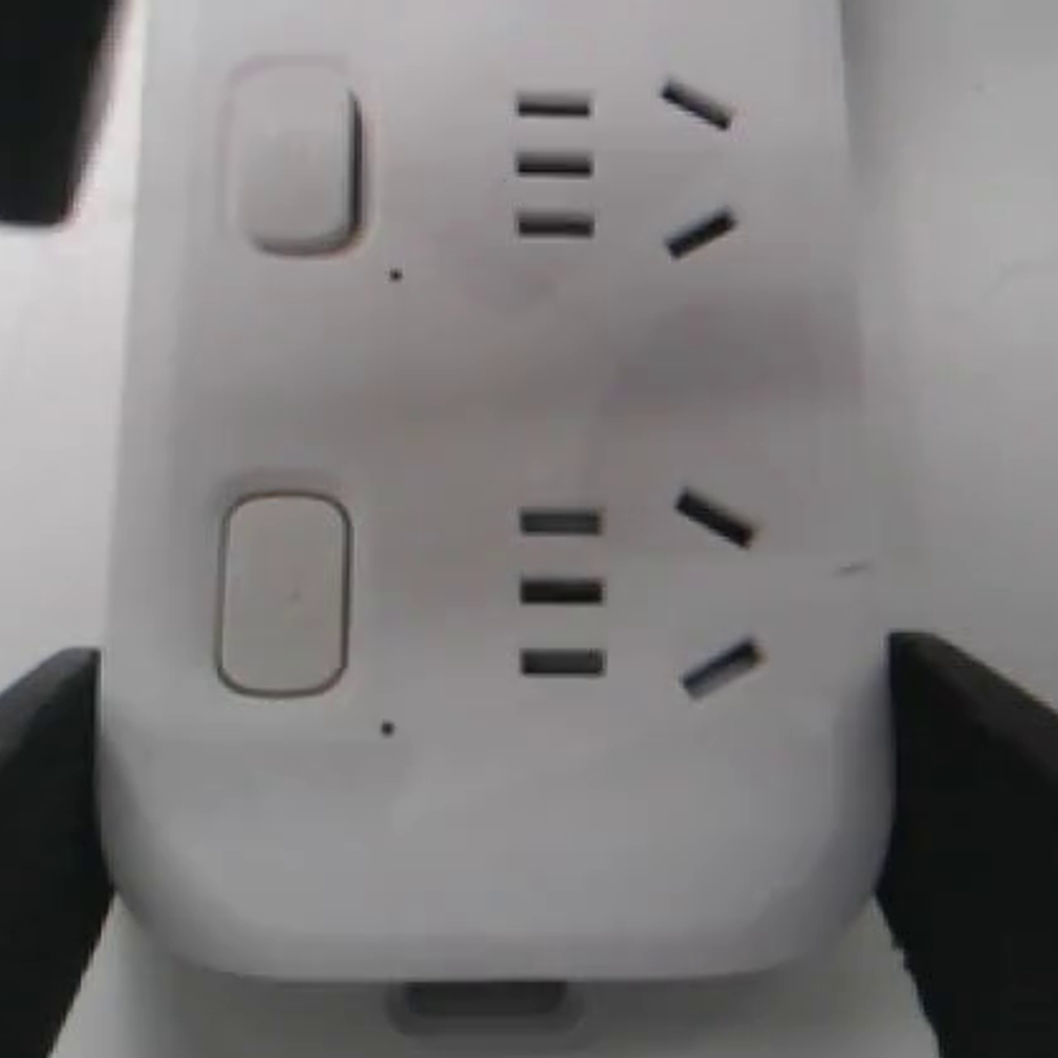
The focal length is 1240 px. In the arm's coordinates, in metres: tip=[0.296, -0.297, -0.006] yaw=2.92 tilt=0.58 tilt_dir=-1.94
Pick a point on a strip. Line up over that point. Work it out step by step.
Strip: at (487, 406)
Spot straight below the gripper: (498, 781)
Error right in the image ≈ -0.004 m
Error up in the image ≈ 0.032 m
Image right, in the arm's axes = (cos(yaw), sin(yaw)) = (cos(2.92), sin(2.92)) = (-0.976, 0.220)
Image up, in the arm's axes = (-sin(yaw), cos(yaw)) = (-0.220, -0.976)
Move = error right · image right + error up · image up = -0.004 · (-0.976, 0.220) + 0.032 · (-0.220, -0.976) = (-0.003, -0.032) m
New position = tip + move = (0.296, -0.297) + (-0.003, -0.032) = (0.293, -0.329) m
Distance to move = √((-0.003)² + (-0.032)²) = 0.032 m
Lined up before the move (within 0.02 m)? 0.032 ≥ 0.02, so no
